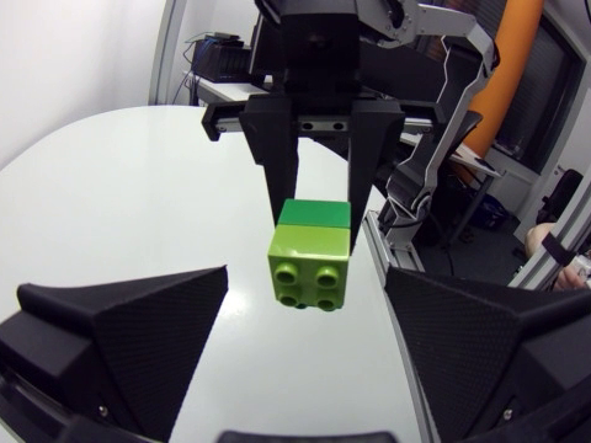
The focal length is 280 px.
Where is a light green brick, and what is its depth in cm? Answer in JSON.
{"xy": [308, 263], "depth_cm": 10.3}
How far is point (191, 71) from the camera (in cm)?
129.4
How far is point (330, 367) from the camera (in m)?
0.309
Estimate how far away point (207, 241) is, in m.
0.428
